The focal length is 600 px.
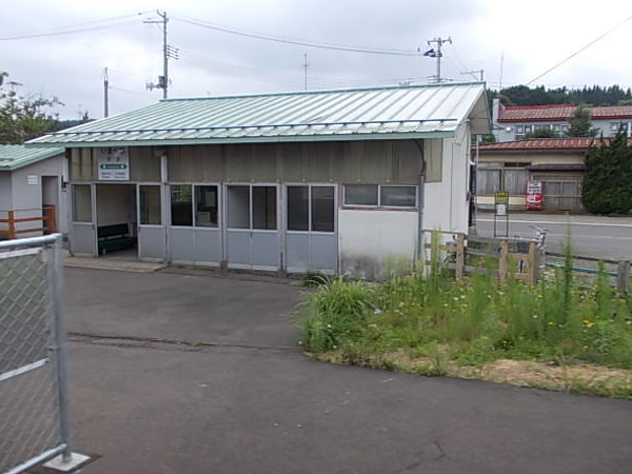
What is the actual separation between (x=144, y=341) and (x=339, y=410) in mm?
3893

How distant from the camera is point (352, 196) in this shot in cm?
1323

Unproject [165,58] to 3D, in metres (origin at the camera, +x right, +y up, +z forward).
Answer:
(-11.23, 13.35, 44.85)

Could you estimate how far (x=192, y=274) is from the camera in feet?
46.0

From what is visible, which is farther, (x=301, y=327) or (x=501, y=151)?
(x=501, y=151)

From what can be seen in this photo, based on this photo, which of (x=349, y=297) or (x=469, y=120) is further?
(x=469, y=120)

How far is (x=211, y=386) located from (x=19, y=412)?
5.68ft

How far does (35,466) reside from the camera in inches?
157

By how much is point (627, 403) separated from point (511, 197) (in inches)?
1216

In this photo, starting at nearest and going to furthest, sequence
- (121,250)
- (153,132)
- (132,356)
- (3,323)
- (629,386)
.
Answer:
(3,323) < (629,386) < (132,356) < (153,132) < (121,250)

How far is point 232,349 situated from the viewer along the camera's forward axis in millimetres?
7772

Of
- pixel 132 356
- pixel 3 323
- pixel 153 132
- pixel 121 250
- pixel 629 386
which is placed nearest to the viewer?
pixel 3 323

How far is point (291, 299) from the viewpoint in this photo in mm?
11273

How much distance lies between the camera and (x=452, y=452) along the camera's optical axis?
437 cm

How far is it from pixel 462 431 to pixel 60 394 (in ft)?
9.88

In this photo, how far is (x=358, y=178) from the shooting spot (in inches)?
512

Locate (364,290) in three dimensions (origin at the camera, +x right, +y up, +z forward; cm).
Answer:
(69, -75, 851)

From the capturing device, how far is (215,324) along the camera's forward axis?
30.3ft

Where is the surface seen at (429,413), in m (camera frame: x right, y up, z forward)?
(0.97, -1.51, 5.15)

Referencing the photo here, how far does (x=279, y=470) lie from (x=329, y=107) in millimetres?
12256

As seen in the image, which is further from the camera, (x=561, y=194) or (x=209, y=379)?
(x=561, y=194)

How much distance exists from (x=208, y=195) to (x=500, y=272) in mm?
7229

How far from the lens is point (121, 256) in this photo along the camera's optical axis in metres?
16.6
